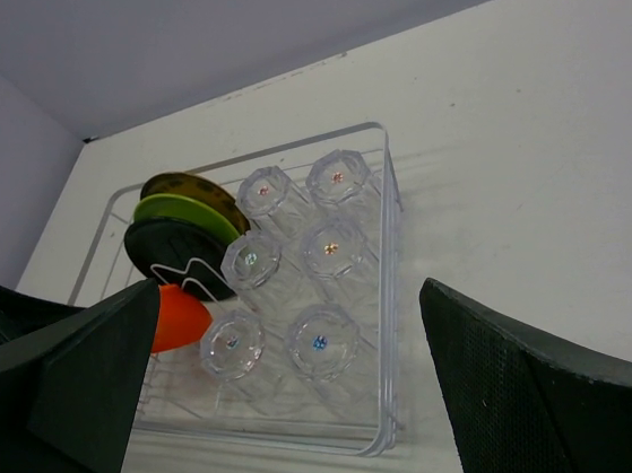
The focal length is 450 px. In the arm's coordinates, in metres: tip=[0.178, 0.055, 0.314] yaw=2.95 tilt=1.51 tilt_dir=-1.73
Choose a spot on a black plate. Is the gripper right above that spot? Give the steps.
Black plate: at (164, 241)
Going straight down, the gripper lands at: (467, 433)
Gap right in the picture ≈ -0.268 m
Gap up in the picture ≈ 0.208 m
Picture right, in the arm's axes = (cos(yaw), sin(yaw)) = (cos(2.95), sin(2.95)) = (-0.982, 0.190)
Picture up, in the arm's axes = (-sin(yaw), cos(yaw)) = (-0.190, -0.982)
Move = gap right × picture right + gap up × picture up = -0.268 × (-0.982, 0.190) + 0.208 × (-0.190, -0.982) = (0.224, -0.255) m
New position = tip + move = (0.178, 0.055) + (0.224, -0.255) = (0.402, -0.200) m
Distance to move = √(0.224² + (-0.255)²) = 0.339 m
Lined up (within 0.02 m)? 0.339 ≥ 0.02, so no
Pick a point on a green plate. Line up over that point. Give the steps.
Green plate: at (162, 204)
Going straight down, the gripper lands at: (467, 433)
Gap right in the picture ≈ -0.253 m
Gap up in the picture ≈ 0.235 m
Picture right, in the arm's axes = (cos(yaw), sin(yaw)) = (cos(2.95), sin(2.95)) = (-0.982, 0.190)
Picture up, in the arm's axes = (-sin(yaw), cos(yaw)) = (-0.190, -0.982)
Move = gap right × picture right + gap up × picture up = -0.253 × (-0.982, 0.190) + 0.235 × (-0.190, -0.982) = (0.204, -0.279) m
New position = tip + move = (0.178, 0.055) + (0.204, -0.279) = (0.382, -0.224) m
Distance to move = √(0.204² + (-0.279)²) = 0.346 m
Lined up already (within 0.02 m)? 0.346 ≥ 0.02, so no
